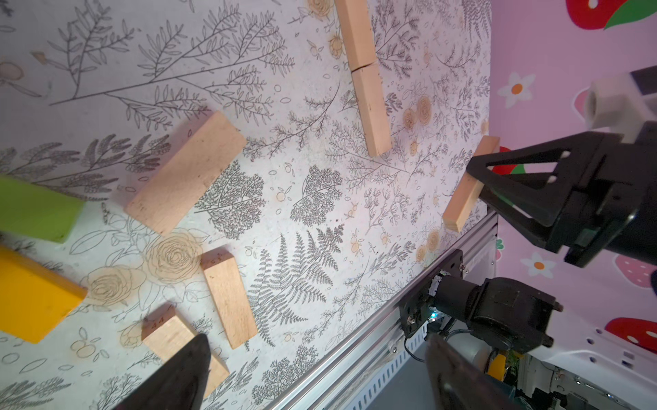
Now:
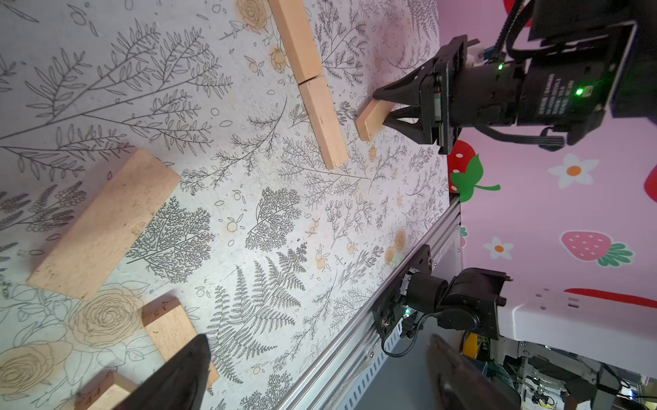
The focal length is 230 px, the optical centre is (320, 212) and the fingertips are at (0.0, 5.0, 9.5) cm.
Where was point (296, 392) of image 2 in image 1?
[320, 369]
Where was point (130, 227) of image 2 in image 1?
[203, 179]
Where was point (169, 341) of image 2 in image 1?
[221, 288]
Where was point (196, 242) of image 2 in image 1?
[250, 205]
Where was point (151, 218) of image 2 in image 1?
[218, 175]
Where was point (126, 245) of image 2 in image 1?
[197, 194]
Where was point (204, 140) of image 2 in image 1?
[266, 113]
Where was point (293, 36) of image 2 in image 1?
[352, 25]
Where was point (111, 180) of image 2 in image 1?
[191, 137]
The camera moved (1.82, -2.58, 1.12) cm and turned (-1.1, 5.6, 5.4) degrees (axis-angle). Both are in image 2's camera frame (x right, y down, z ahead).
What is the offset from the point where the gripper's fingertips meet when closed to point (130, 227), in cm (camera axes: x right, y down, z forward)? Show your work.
Match in image 1: (203, 179)
Lens distortion: small, but non-square pixels can throw off triangulation
Depth ≈ 14.8 cm
Right of the camera = (x − centre x) × depth / focal length = (130 − 320) × 14.8 / 230 = -12.2 cm
Down from the camera = (y − centre y) × depth / focal length = (227 − 212) × 14.8 / 230 = 1.0 cm
From the fingertips = (right, down, depth) − fingertips = (-12.2, 1.0, 14.8) − (0.0, 5.0, 9.5) = (-12.2, -4.0, 5.3) cm
Would the fingertips close on that exact spot? no
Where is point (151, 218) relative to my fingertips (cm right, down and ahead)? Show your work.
Match in image 1: (218, 175)
Lens distortion: small
Corrected for the turn = (218, 175) rotated by (1.1, -5.6, -5.4) degrees = (186, 180)
Parallax in y = 180 − 218 = -38 px
Pixels from centre = 180 − 212 = -32 px
Depth = (focal length × move down − pixels from centre × move ahead) / parallax = (230 × (-2.58) − (-32) × 1.12) / (-38) = (-593.4 − (-35.84)) / (-38) = -557.56 / (-38) = 14.7 cm
Right of the camera = (x − centre x) × depth / focal length = (151 − 320) × 14.7 / 230 = -10.8 cm
Down from the camera = (y − centre y) × depth / focal length = (218 − 212) × 14.7 / 230 = 0.4 cm
From the fingertips = (right, down, depth) − fingertips = (-10.8, 0.4, 14.7) − (0.0, 5.0, 9.5) = (-10.8, -4.6, 5.2) cm
Would the fingertips close on that exact spot? no
